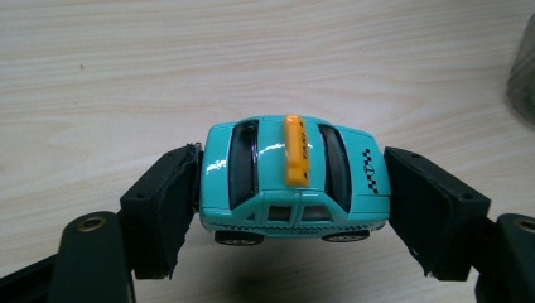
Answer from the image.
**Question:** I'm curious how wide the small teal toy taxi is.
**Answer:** The true width of the small teal toy taxi is 3.5 centimeters.

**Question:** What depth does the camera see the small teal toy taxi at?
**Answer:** The small teal toy taxi sits 7.0 centimeters from the camera.

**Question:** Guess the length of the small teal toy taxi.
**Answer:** The actual length of the small teal toy taxi is close to 5.7 centimeters.

